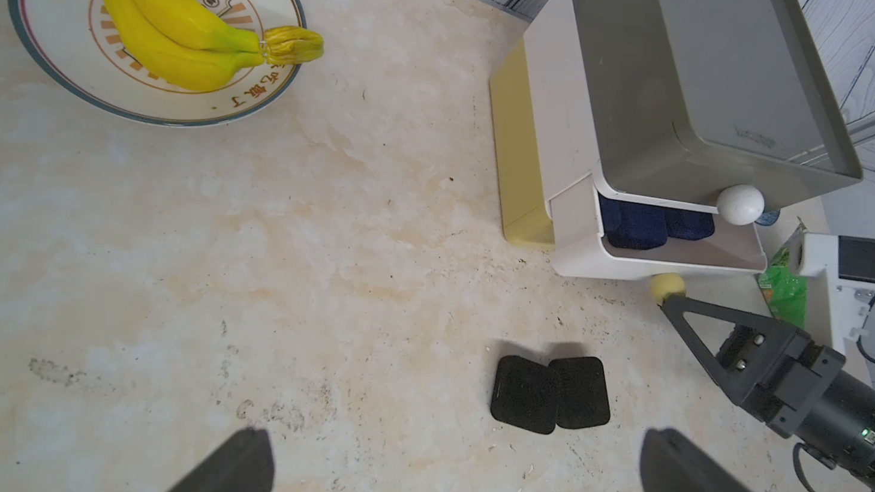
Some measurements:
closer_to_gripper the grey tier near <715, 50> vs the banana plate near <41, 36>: the grey tier
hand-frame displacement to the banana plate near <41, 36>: left: 0.287 m / up: 0.062 m / forward: 0.247 m
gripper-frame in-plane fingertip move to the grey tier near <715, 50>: right: 0.192 m / up: 0.054 m
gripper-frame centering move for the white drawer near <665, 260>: right: 0.189 m / down: 0.103 m
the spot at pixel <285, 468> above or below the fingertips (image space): below
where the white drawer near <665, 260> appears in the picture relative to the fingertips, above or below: above
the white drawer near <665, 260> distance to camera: 0.343 m
